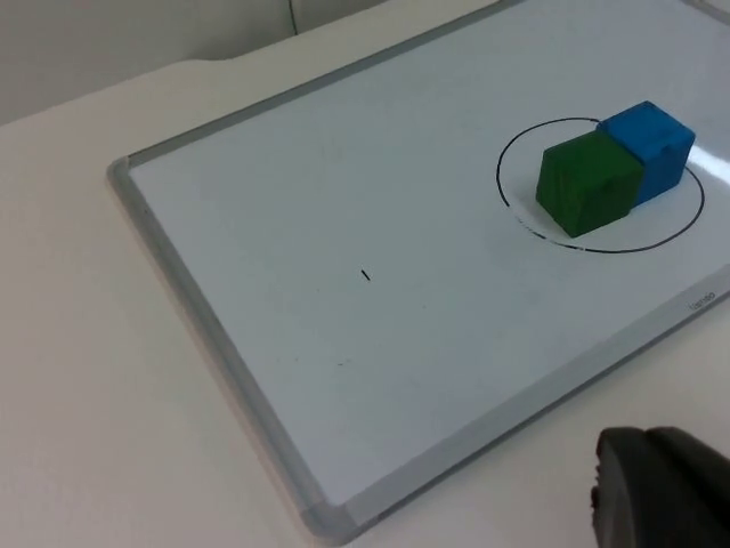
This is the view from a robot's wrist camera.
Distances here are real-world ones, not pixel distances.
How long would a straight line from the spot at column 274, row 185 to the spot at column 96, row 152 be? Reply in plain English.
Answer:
distance from the spot at column 274, row 185 to the spot at column 96, row 152 is roughly 0.176 metres
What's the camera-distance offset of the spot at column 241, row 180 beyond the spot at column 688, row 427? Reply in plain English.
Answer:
Along the depth axis, the spot at column 241, row 180 lies beyond the spot at column 688, row 427 by 0.169 metres.
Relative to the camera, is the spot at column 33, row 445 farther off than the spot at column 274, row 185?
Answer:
no
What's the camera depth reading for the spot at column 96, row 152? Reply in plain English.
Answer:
The spot at column 96, row 152 has a depth from the camera of 0.629 metres.
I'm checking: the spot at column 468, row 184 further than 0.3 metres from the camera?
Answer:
yes
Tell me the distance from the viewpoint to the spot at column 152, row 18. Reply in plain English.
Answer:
The depth at the spot at column 152, row 18 is 0.682 metres.
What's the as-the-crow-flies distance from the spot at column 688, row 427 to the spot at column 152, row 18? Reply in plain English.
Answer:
The straight-line distance between the spot at column 688, row 427 and the spot at column 152, row 18 is 0.588 metres.
